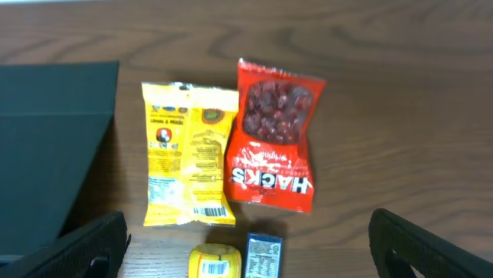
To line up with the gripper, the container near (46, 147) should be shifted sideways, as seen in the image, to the right.
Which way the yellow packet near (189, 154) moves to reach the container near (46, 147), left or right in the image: left.
